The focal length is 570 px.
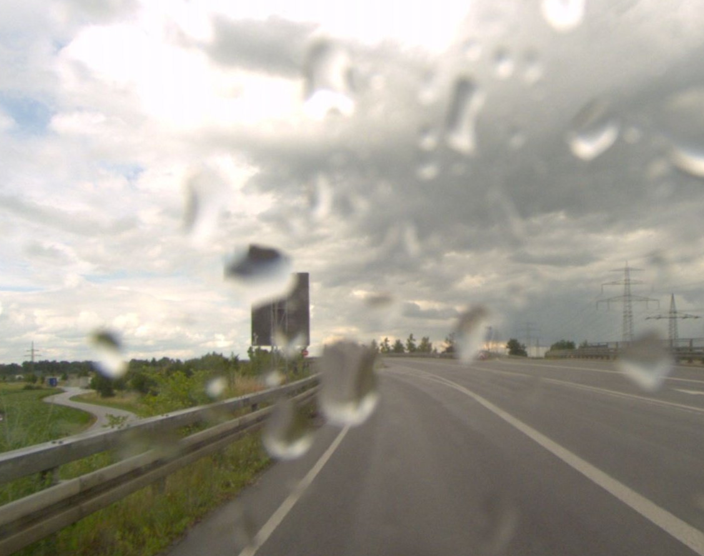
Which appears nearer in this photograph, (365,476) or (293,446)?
(365,476)

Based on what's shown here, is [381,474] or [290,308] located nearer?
[381,474]

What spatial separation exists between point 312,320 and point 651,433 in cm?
1200

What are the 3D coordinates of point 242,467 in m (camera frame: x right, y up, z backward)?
(-1.56, -2.75, -8.13)

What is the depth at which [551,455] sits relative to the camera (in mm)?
8171

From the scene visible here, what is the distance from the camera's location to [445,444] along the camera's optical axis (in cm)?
959

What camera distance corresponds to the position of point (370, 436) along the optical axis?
1117 cm

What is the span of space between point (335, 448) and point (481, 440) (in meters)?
2.65

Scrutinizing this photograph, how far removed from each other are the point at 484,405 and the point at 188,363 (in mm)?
69593

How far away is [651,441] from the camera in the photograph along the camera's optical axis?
28.9 feet

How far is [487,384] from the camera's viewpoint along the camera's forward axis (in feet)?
79.6

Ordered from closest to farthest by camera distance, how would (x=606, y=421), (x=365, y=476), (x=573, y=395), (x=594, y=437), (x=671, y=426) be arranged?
1. (x=365, y=476)
2. (x=594, y=437)
3. (x=671, y=426)
4. (x=606, y=421)
5. (x=573, y=395)

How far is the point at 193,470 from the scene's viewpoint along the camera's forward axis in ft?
20.4

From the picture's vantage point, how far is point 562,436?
967 cm

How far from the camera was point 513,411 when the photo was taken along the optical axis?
14.0 metres

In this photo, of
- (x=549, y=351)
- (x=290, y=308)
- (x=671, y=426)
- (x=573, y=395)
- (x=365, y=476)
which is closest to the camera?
(x=365, y=476)

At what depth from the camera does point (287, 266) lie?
19914mm

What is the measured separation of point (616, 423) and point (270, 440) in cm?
691

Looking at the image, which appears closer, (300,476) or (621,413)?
(300,476)

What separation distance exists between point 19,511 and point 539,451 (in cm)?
699

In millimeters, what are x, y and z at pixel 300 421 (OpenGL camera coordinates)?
(-1232, -3550, -13828)

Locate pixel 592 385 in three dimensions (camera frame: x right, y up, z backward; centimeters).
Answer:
(901, -394, -2011)

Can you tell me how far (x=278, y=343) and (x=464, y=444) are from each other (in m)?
10.7
